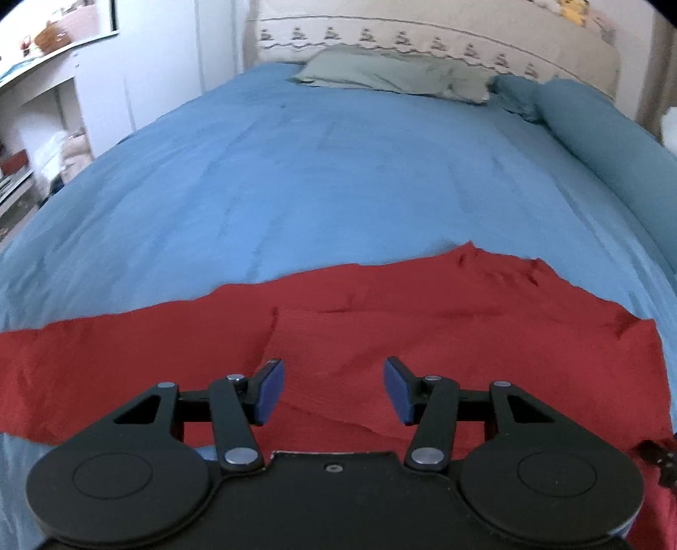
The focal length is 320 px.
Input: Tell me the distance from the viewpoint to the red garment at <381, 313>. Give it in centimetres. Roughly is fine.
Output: ~26 centimetres
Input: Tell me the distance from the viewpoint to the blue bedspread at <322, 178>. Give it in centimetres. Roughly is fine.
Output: ~42 centimetres
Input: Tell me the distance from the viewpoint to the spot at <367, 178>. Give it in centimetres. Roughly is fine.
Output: ~42 centimetres
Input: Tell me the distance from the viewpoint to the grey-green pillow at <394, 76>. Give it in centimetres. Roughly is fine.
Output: ~84 centimetres
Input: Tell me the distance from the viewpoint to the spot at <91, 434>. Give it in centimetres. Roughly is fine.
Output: ~6 centimetres
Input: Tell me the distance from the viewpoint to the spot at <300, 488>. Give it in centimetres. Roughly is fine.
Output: ~5 centimetres
